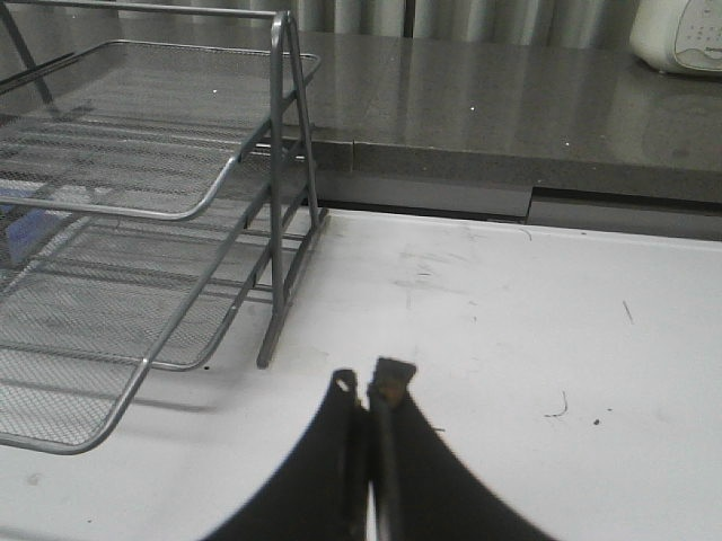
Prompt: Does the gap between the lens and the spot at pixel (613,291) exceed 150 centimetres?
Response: nope

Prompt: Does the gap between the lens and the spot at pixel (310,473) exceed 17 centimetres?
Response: nope

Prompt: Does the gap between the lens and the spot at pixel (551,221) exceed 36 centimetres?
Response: yep

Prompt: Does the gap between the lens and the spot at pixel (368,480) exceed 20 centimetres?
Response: nope

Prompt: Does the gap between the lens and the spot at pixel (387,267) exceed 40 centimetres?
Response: yep

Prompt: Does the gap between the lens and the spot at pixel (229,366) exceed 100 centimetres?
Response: nope

